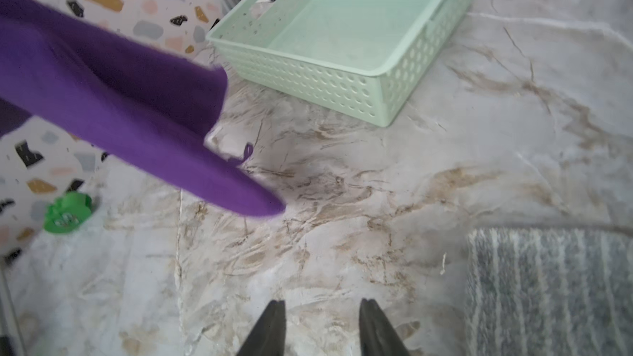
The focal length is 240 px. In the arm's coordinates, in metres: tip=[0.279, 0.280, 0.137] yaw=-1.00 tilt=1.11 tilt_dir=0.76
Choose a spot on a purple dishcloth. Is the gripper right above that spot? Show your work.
Purple dishcloth: pixel (122, 100)
Going straight down, the gripper lands at: (378, 334)
Gap right in the image: about -0.104 m
Gap up in the image: about 0.098 m
Image right, in the arm's axes = (cos(yaw), sin(yaw)) = (cos(-1.00), sin(-1.00)) = (0.540, -0.841)
Image up, in the arm's axes = (-sin(yaw), cos(yaw)) = (0.841, 0.540)
Move = gap right * image right + gap up * image up = -0.104 * (0.540, -0.841) + 0.098 * (0.841, 0.540) = (0.026, 0.140) m
Target = tip + move = (0.279, 0.280) + (0.026, 0.140) = (0.305, 0.420) m
Length of the move = sqrt(0.026^2 + 0.140^2) = 0.142 m
Lined up (within 0.02 m)? 0.142 >= 0.02, so no
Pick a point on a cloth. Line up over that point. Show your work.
Cloth: pixel (568, 315)
Going straight down, the gripper lands at: (378, 334)
Gap right in the image: about 0.119 m
Gap up in the image: about 0.006 m
Image right, in the arm's axes = (cos(yaw), sin(yaw)) = (cos(-1.00), sin(-1.00)) = (0.540, -0.841)
Image up, in the arm's axes = (-sin(yaw), cos(yaw)) = (0.841, 0.540)
Move = gap right * image right + gap up * image up = 0.119 * (0.540, -0.841) + 0.006 * (0.841, 0.540) = (0.069, -0.097) m
Target = tip + move = (0.279, 0.280) + (0.069, -0.097) = (0.348, 0.183) m
Length of the move = sqrt(0.069^2 + (-0.097)^2) = 0.119 m
Lined up to begin with (within 0.02 m)? 0.119 >= 0.02, so no
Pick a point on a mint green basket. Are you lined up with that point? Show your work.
Mint green basket: pixel (344, 44)
Going straight down, the gripper lands at: (378, 334)
Gap right in the image: about -0.006 m
Gap up in the image: about 0.370 m
Image right, in the arm's axes = (cos(yaw), sin(yaw)) = (cos(-1.00), sin(-1.00)) = (0.540, -0.841)
Image up, in the arm's axes = (-sin(yaw), cos(yaw)) = (0.841, 0.540)
Move = gap right * image right + gap up * image up = -0.006 * (0.540, -0.841) + 0.370 * (0.841, 0.540) = (0.308, 0.205) m
Target = tip + move = (0.279, 0.280) + (0.308, 0.205) = (0.587, 0.485) m
Length of the move = sqrt(0.308^2 + 0.205^2) = 0.370 m
Lined up (within 0.02 m)? 0.370 >= 0.02, so no
